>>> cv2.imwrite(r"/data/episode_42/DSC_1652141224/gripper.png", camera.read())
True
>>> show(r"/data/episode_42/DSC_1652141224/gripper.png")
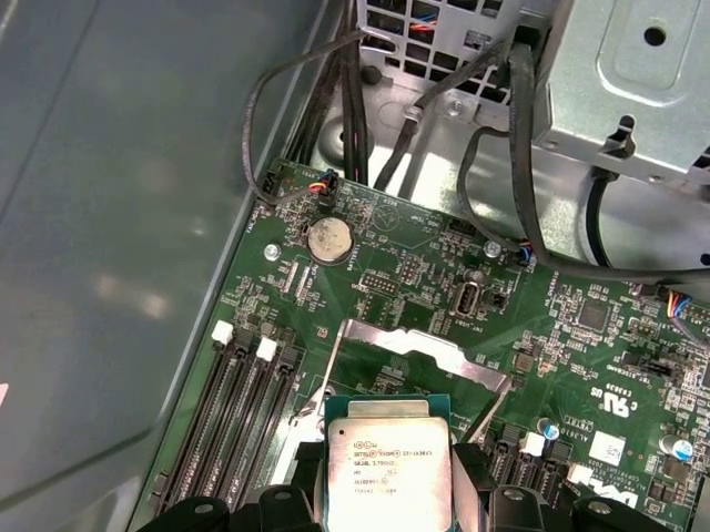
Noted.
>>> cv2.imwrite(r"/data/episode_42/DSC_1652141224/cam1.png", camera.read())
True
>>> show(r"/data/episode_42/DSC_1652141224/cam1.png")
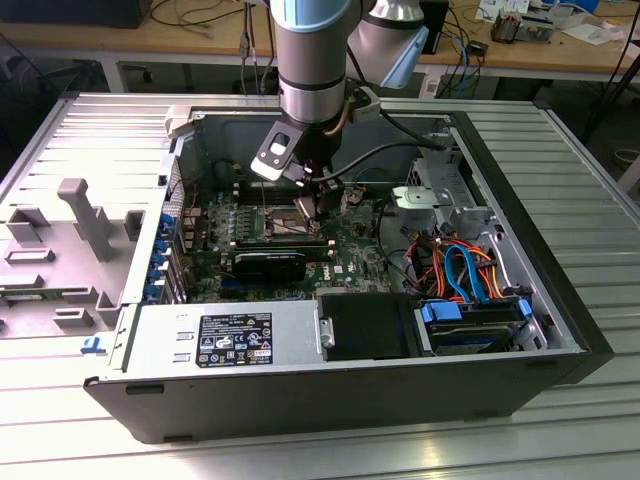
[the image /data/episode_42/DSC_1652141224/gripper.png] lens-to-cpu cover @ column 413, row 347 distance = 19.5 cm.
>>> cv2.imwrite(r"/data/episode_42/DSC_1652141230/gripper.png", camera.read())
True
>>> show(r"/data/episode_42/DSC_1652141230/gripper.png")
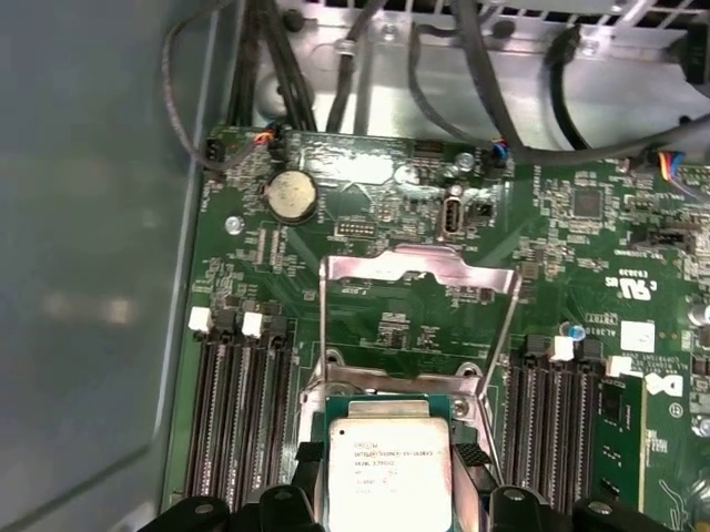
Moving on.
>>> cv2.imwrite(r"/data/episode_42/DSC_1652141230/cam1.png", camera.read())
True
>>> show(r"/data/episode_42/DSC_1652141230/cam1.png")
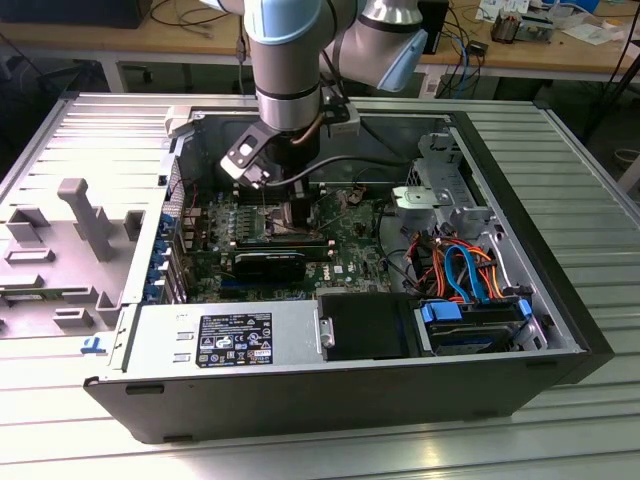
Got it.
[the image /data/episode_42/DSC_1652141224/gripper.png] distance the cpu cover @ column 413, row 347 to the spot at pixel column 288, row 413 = 6.3 cm.
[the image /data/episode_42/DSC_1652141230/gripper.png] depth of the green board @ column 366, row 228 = 18.3 cm.
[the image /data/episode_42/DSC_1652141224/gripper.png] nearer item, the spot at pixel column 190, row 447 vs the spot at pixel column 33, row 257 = The spot at pixel column 33, row 257.
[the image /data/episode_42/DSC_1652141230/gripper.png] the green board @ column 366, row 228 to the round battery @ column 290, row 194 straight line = 3.4 cm.
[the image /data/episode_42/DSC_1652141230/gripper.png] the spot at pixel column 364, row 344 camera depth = 17.9 cm.
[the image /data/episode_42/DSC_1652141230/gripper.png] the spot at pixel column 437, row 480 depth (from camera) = 14.7 cm.
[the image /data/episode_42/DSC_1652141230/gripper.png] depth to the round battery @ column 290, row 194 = 18.0 cm.
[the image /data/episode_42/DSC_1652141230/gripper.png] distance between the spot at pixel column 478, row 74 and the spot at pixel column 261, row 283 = 11.2 cm.
